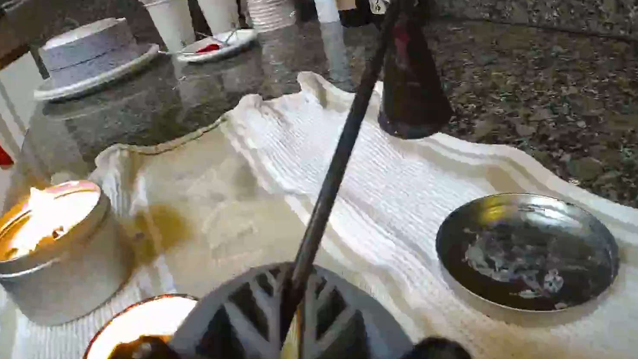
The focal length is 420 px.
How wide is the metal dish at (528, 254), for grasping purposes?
8.1 centimeters

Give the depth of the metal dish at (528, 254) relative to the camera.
19.2 centimeters

